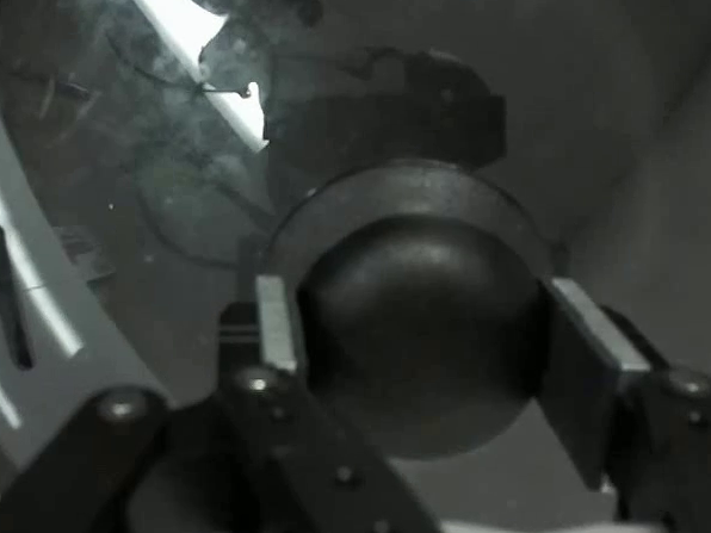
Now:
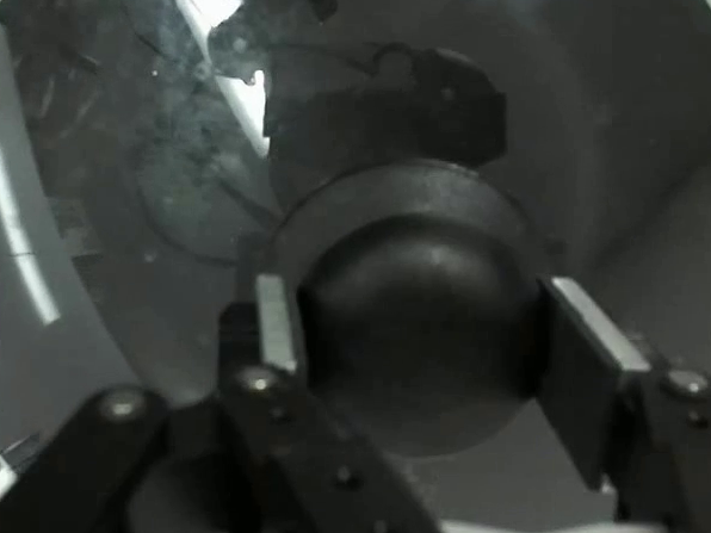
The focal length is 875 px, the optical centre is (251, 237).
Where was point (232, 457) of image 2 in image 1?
on the gripper
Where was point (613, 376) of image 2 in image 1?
on the gripper
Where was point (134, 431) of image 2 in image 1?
on the gripper
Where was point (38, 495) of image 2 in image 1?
on the gripper
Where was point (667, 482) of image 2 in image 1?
on the gripper
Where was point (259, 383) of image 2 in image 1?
on the gripper
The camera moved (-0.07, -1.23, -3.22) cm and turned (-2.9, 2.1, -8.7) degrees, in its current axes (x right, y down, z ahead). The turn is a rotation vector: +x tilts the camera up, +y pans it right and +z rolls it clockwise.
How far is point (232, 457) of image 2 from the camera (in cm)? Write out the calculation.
Same point in image 1: it moves with the camera, so can't triangulate
Depth ≈ 11.8 cm
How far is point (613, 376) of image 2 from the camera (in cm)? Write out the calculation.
Same point in image 1: it moves with the camera, so can't triangulate
Depth ≈ 13.3 cm
